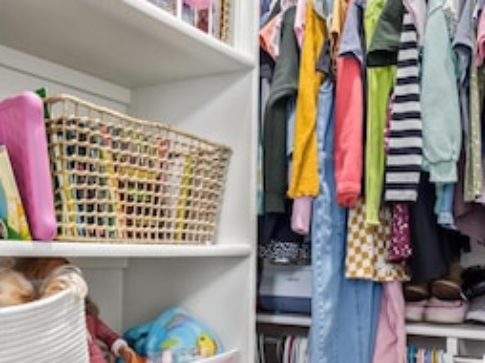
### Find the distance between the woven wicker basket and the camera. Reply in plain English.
The depth is 100 cm.

